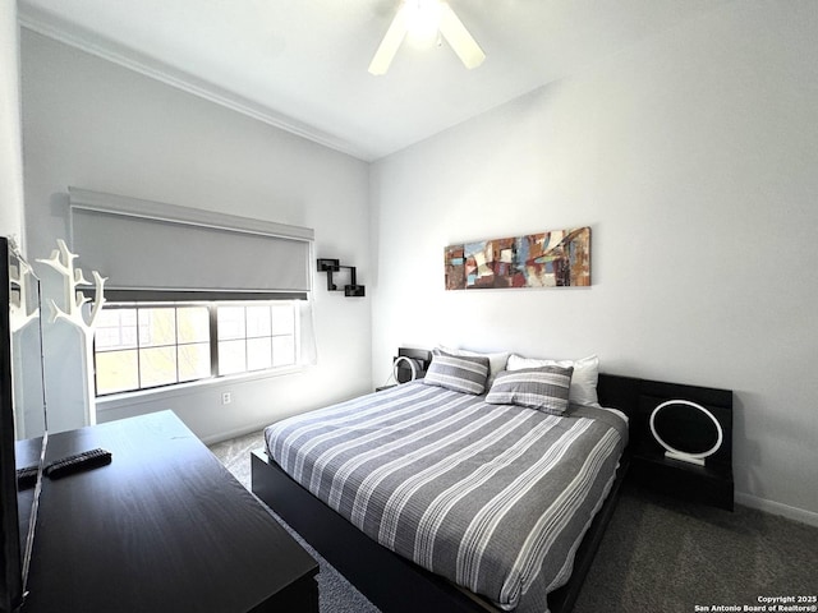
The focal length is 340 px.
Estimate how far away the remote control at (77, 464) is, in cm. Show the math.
Edges: (42, 473), (111, 454)
Physical size across the view ≈ 24.9 cm
Size in the image = √((111 - 42)² + (473 - 454)²) = 72 px
Distance from the camera = focal length · physical size / size in the image = 340 · 24.9 / 72 = 117.6 cm
